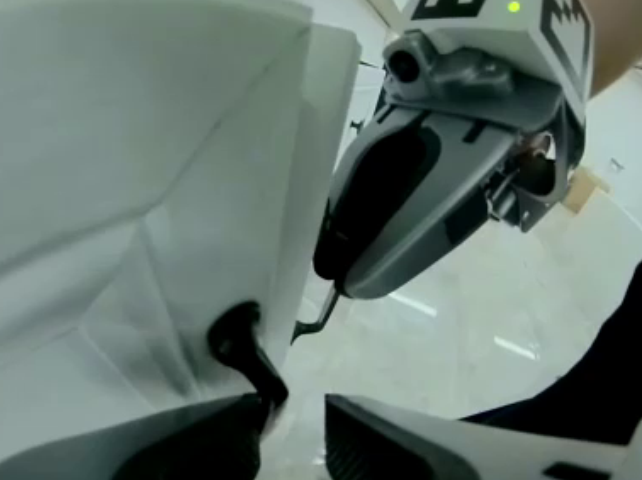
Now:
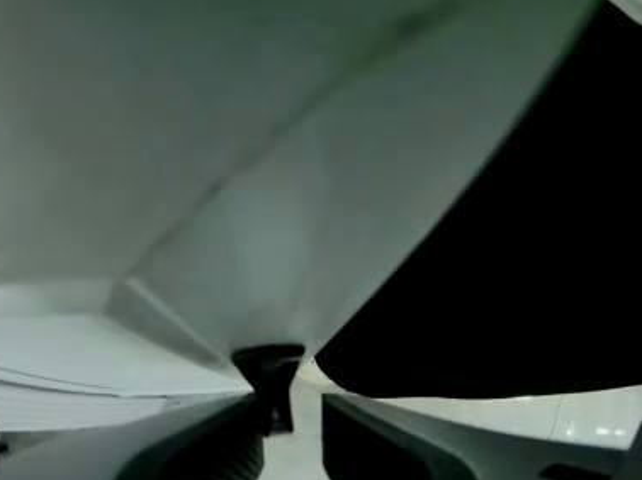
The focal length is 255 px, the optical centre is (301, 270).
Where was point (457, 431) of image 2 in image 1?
on the gripper
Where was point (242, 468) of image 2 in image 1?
on the gripper
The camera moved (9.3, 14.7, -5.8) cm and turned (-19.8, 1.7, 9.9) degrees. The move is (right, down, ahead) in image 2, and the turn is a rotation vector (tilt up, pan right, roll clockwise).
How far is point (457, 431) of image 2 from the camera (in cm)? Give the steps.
Same point in image 1: it moves with the camera, so can't triangulate
Depth ≈ 5.8 cm
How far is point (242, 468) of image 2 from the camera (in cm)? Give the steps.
Same point in image 1: it moves with the camera, so can't triangulate
Depth ≈ 8.4 cm
